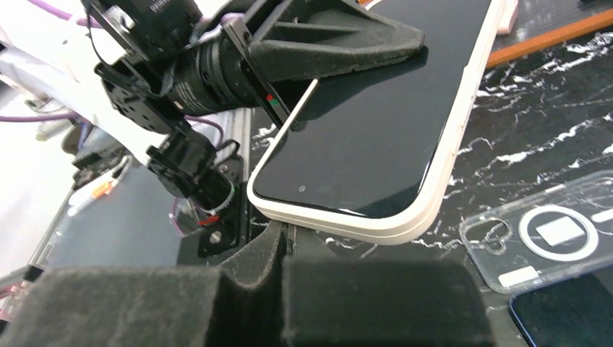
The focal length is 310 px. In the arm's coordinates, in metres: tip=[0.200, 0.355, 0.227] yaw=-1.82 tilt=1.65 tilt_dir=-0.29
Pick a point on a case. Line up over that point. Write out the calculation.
Case: pixel (539, 240)
Spot straight below the gripper: (290, 213)
Error right in the image ≈ 0.150 m
Error up in the image ≈ 0.064 m (measured in the arm's xy plane; from this camera angle, the point appears below the landing spot)
Image right, in the arm's axes = (cos(yaw), sin(yaw)) = (cos(-1.82), sin(-1.82)) = (-0.247, -0.969)
Image up, in the arm's axes = (-sin(yaw), cos(yaw)) = (0.969, -0.247)
Move = error right * image right + error up * image up = 0.150 * (-0.247, -0.969) + 0.064 * (0.969, -0.247) = (0.025, -0.161) m
New position = tip + move = (0.200, 0.355) + (0.025, -0.161) = (0.225, 0.194) m
Distance to move = sqrt(0.025^2 + (-0.161)^2) = 0.163 m
Already lined up (within 0.02 m)? 0.163 >= 0.02, so no
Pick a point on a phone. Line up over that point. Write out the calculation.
Phone: pixel (560, 312)
Spot straight below the gripper: (290, 213)
Error right in the image ≈ 0.133 m
Error up in the image ≈ 0.000 m
Image right, in the arm's axes = (cos(yaw), sin(yaw)) = (cos(-1.82), sin(-1.82)) = (-0.247, -0.969)
Image up, in the arm's axes = (-sin(yaw), cos(yaw)) = (0.969, -0.247)
Move = error right * image right + error up * image up = 0.133 * (-0.247, -0.969) + 0.000 * (0.969, -0.247) = (-0.033, -0.129) m
New position = tip + move = (0.200, 0.355) + (-0.033, -0.129) = (0.167, 0.226) m
Distance to move = sqrt((-0.033)^2 + (-0.129)^2) = 0.133 m
Already lined up (within 0.02 m)? 0.133 >= 0.02, so no
